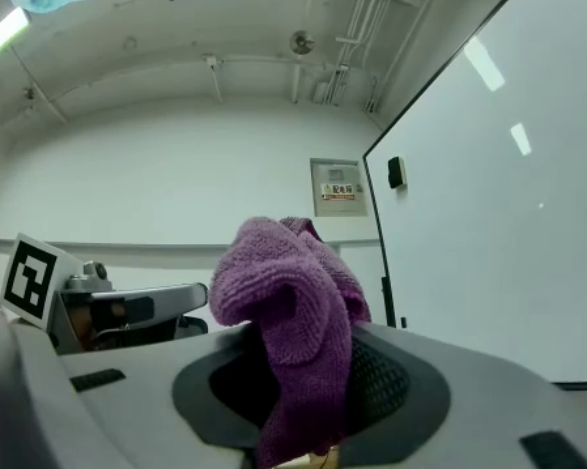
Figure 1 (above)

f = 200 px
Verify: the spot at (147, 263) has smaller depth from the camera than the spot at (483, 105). no
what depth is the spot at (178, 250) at approx. 144.1 centimeters
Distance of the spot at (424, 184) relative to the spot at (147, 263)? approx. 183.1 centimeters
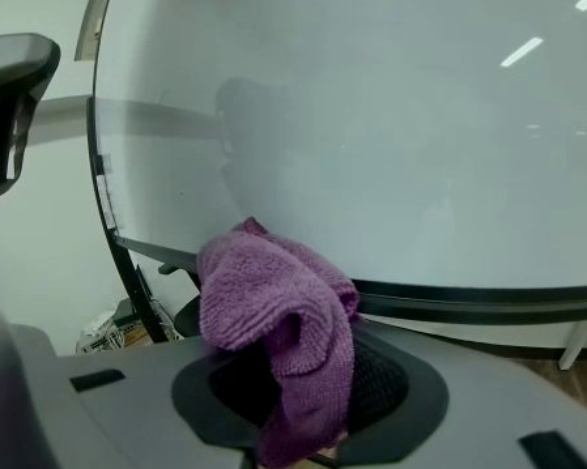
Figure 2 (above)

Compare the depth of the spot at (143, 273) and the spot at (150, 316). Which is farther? the spot at (143, 273)
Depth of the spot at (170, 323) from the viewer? approx. 94.2 centimeters
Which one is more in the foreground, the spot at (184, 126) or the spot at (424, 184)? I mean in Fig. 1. the spot at (424, 184)
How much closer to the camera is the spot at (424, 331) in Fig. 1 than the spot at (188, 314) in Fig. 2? 18.5 centimeters
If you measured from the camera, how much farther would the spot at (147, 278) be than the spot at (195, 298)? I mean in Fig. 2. approx. 15.8 centimeters
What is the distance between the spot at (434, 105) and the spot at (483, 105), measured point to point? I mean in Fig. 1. approx. 17.4 centimeters
